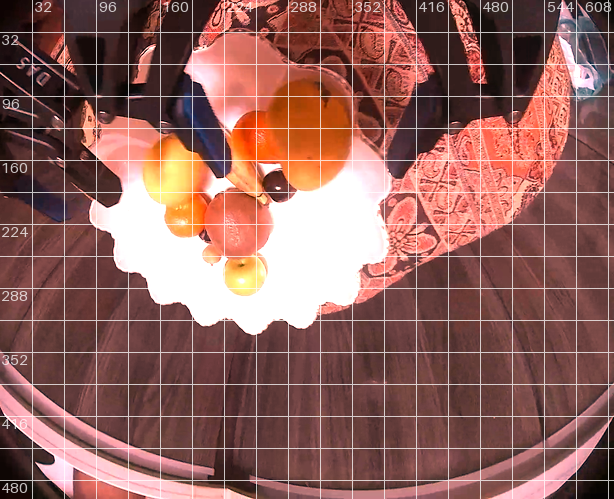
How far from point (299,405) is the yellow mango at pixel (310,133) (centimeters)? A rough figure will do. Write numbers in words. Thirty-five centimetres.
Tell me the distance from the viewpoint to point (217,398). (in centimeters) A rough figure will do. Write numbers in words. Thirty-one centimetres.
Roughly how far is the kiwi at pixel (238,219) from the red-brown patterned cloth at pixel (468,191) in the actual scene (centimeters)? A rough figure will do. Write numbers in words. Twenty-three centimetres.
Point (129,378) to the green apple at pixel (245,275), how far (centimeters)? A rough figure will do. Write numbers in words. Twenty-four centimetres.
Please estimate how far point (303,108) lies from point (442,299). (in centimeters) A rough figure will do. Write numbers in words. Twenty-nine centimetres.
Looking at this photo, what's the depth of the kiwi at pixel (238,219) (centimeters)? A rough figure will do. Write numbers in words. Nineteen centimetres.
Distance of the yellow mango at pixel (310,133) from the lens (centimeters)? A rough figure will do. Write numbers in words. Twelve centimetres.
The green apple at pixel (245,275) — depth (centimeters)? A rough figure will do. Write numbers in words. Twenty-three centimetres.
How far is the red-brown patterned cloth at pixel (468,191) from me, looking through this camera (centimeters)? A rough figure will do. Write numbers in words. Twenty-one centimetres.
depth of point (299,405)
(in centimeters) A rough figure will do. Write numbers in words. Twenty-nine centimetres.
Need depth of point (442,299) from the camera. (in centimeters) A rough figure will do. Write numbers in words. Twenty-eight centimetres.
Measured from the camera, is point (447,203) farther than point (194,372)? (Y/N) N.
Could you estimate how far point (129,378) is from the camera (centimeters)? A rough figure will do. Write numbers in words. Twenty-one centimetres.
